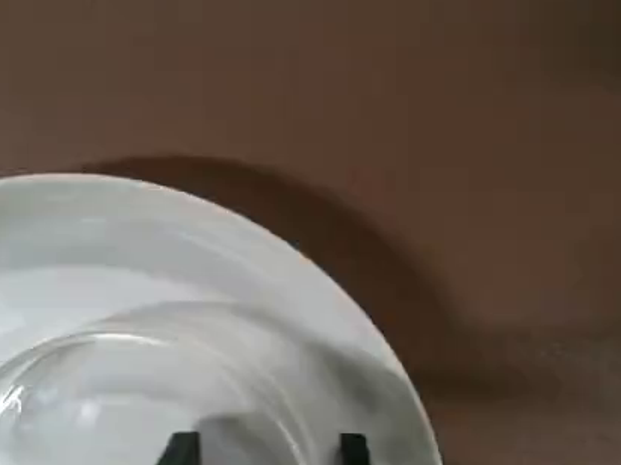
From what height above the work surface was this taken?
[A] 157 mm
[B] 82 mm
[A]
